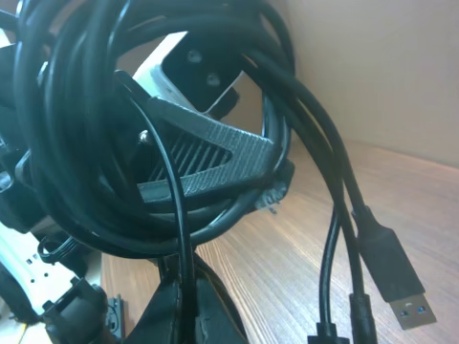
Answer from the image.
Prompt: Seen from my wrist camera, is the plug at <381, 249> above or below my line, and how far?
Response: Should be 0.3 inches up.

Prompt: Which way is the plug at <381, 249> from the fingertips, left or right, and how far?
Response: 2.4 inches to the right, approximately.

